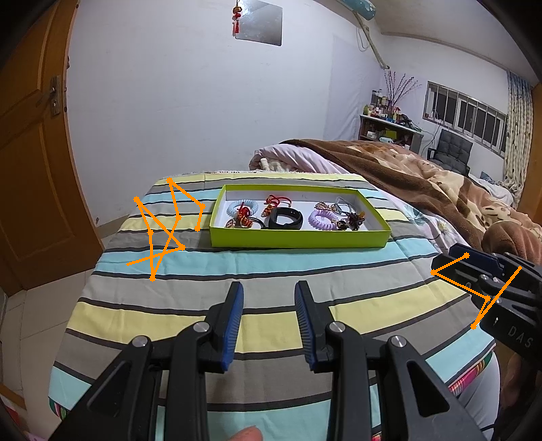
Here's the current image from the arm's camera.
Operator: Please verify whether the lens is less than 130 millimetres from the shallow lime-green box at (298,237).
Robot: Nope
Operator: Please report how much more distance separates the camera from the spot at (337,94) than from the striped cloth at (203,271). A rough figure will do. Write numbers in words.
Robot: One thousand three hundred ninety-four millimetres
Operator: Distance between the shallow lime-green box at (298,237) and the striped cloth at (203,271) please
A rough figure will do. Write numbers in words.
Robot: One hundred thirty-three millimetres
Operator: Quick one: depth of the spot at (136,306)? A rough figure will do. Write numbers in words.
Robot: One hundred ninety-five millimetres
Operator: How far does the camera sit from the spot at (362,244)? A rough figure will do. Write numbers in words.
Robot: Two hundred ninety-seven millimetres
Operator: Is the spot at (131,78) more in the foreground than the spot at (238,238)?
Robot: Nope
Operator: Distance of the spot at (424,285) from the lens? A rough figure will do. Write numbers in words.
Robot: Two hundred thirty-five millimetres
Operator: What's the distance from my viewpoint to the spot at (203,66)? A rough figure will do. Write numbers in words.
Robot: Nine hundred thirty-one millimetres
